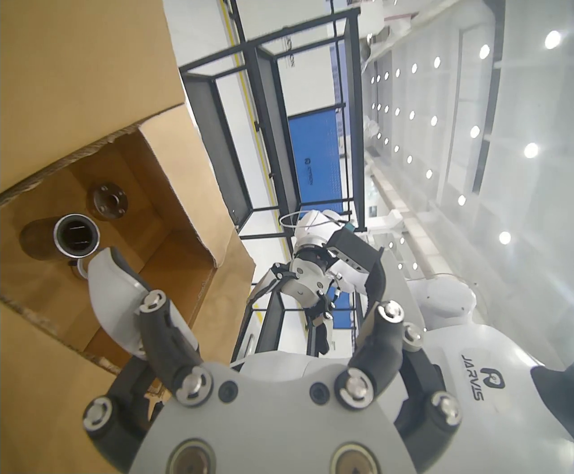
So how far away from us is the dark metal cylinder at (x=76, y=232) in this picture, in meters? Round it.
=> 0.24 m
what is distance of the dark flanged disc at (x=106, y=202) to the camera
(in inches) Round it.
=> 13 in
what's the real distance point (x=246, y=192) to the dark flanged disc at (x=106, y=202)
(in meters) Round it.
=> 1.11 m
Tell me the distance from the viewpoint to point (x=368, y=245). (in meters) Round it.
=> 0.28 m
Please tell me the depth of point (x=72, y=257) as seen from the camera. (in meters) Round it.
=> 0.22 m
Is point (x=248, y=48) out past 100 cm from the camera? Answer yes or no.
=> no
